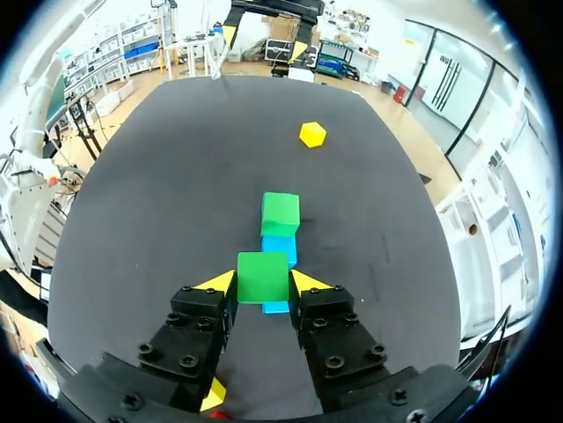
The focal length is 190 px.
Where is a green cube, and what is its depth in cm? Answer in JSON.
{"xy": [262, 273], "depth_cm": 9.8}
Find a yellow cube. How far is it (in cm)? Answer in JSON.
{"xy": [313, 134], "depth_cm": 27.7}
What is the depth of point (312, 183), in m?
0.254
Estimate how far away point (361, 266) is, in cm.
19.4
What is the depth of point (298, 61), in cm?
189.9
